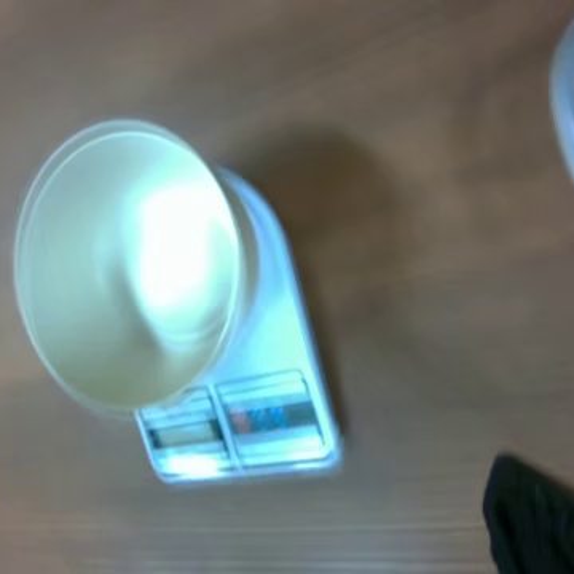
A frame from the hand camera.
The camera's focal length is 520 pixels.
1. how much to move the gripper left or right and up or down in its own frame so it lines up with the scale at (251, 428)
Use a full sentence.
In the gripper's frame, pointing the fingers straight at the scale at (251, 428) calls for a shift of 0.8 centimeters right and 16.7 centimeters down.
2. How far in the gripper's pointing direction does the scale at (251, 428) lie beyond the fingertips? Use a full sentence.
Along the gripper's pointing direction, the scale at (251, 428) lies ahead of the fingertips by 21.4 centimeters.
